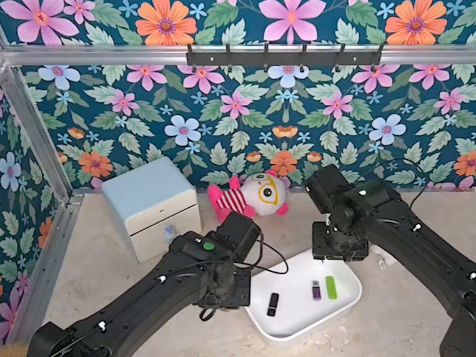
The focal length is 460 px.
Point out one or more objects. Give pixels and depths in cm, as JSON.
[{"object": "black hook rail", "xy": [195, 58], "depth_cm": 94.1}]
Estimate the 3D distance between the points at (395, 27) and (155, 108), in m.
0.554
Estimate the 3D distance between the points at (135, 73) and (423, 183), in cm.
80.0
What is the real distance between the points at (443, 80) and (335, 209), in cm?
54.7
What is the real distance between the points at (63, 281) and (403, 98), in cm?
89.2
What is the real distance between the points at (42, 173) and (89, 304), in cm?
39.3
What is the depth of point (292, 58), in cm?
95.4
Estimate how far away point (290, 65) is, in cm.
99.3
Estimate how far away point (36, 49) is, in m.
0.954
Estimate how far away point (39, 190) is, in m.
1.162
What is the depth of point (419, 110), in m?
1.088
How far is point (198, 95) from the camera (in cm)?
105.1
